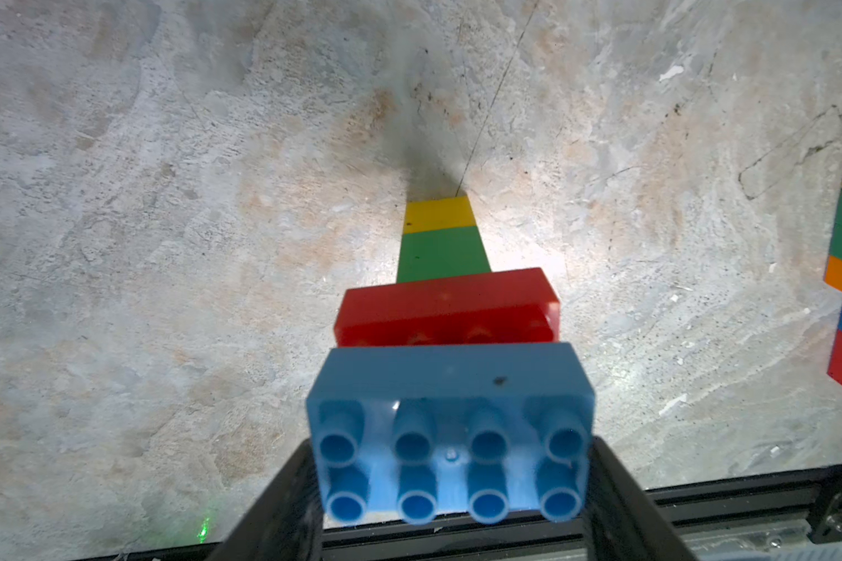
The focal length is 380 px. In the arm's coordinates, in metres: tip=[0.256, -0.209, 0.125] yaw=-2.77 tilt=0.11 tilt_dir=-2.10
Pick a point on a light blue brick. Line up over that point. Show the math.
Light blue brick: pixel (452, 402)
Spot straight below the gripper: (453, 452)
Error right in the image ≈ -0.001 m
Error up in the image ≈ 0.022 m
Image right, in the arm's axes = (cos(yaw), sin(yaw)) = (cos(-2.77), sin(-2.77)) = (-0.932, -0.363)
Image up, in the arm's axes = (-sin(yaw), cos(yaw)) = (0.363, -0.932)
Move = error right · image right + error up · image up = -0.001 · (-0.932, -0.363) + 0.022 · (0.363, -0.932) = (0.009, -0.020) m
Goal = tip + move = (0.256, -0.209) + (0.009, -0.020) = (0.265, -0.229) m
Distance to move = √(0.009² + (-0.020)²) = 0.022 m
Lined up already (within 0.02 m)? 0.022 ≥ 0.02, so no
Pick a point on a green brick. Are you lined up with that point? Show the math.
Green brick: pixel (442, 254)
Spot straight below the gripper: (453, 452)
Error right in the image ≈ 0.001 m
Error up in the image ≈ 0.022 m
Image right, in the arm's axes = (cos(yaw), sin(yaw)) = (cos(-2.77), sin(-2.77)) = (-0.932, -0.363)
Image up, in the arm's axes = (-sin(yaw), cos(yaw)) = (0.363, -0.932)
Move = error right · image right + error up · image up = 0.001 · (-0.932, -0.363) + 0.022 · (0.363, -0.932) = (0.007, -0.021) m
Goal = tip + move = (0.256, -0.209) + (0.007, -0.021) = (0.263, -0.230) m
Distance to move = √(0.007² + (-0.021)²) = 0.022 m
Lined up (within 0.02 m)? 0.022 ≥ 0.02, so no
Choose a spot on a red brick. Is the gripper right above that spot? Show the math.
Red brick: pixel (446, 307)
Spot straight below the gripper: (453, 452)
Error right in the image ≈ 0.000 m
Error up in the image ≈ 0.025 m
Image right, in the arm's axes = (cos(yaw), sin(yaw)) = (cos(-2.77), sin(-2.77)) = (-0.932, -0.363)
Image up, in the arm's axes = (-sin(yaw), cos(yaw)) = (0.363, -0.932)
Move = error right · image right + error up · image up = 0.000 · (-0.932, -0.363) + 0.025 · (0.363, -0.932) = (0.009, -0.023) m
Goal = tip + move = (0.256, -0.209) + (0.009, -0.023) = (0.265, -0.232) m
Distance to move = √(0.009² + (-0.023)²) = 0.025 m
Lined up (within 0.02 m)? 0.025 ≥ 0.02, so no
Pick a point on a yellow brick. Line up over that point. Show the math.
Yellow brick: pixel (439, 215)
Spot straight below the gripper: (453, 452)
Error right in the image ≈ 0.002 m
Error up in the image ≈ 0.026 m
Image right, in the arm's axes = (cos(yaw), sin(yaw)) = (cos(-2.77), sin(-2.77)) = (-0.932, -0.363)
Image up, in the arm's axes = (-sin(yaw), cos(yaw)) = (0.363, -0.932)
Move = error right · image right + error up · image up = 0.002 · (-0.932, -0.363) + 0.026 · (0.363, -0.932) = (0.008, -0.025) m
Goal = tip + move = (0.256, -0.209) + (0.008, -0.025) = (0.264, -0.234) m
Distance to move = √(0.008² + (-0.025)²) = 0.026 m
Lined up already (within 0.02 m)? 0.026 ≥ 0.02, so no
